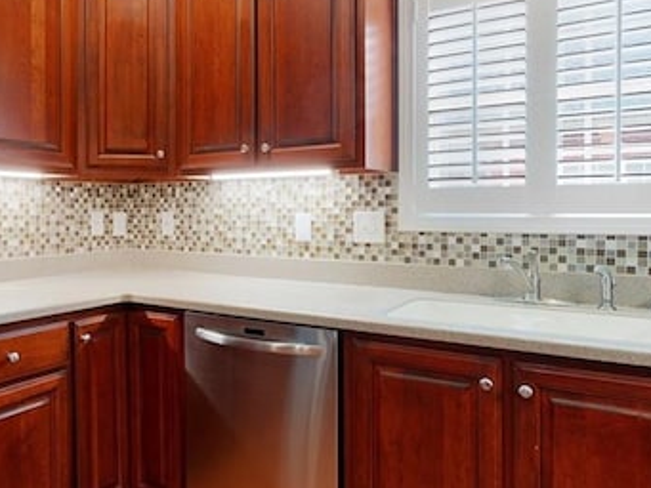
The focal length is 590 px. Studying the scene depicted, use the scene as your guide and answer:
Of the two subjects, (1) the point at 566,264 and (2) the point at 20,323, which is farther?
(1) the point at 566,264

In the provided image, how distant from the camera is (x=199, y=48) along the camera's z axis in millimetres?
2281

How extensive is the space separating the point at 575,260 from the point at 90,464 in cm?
178

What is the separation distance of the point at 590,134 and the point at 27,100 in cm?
192

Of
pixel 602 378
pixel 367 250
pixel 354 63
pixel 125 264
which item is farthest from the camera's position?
pixel 125 264

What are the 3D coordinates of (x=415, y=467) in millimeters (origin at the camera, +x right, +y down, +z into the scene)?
(234, 613, 1742)

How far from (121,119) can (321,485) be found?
1.54m

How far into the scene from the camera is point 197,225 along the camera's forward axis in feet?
9.01

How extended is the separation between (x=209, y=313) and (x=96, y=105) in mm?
988

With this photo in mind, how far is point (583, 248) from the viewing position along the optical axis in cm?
206

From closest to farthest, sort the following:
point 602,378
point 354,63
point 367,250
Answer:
point 602,378, point 354,63, point 367,250

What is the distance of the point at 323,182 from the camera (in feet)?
8.00

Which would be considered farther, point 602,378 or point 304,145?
point 304,145

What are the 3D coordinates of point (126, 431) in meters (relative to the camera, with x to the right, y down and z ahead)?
(-0.75, 0.70, 2.17)

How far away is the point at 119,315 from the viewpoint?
2103 millimetres

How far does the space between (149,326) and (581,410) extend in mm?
1362

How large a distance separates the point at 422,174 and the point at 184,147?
95 centimetres

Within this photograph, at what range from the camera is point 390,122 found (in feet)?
7.23

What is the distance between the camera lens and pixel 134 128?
232 cm

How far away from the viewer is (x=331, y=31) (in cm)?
203

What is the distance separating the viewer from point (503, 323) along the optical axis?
1.99 m

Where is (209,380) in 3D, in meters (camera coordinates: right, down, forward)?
(-0.40, 0.46, 2.00)

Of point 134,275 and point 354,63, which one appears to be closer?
point 354,63
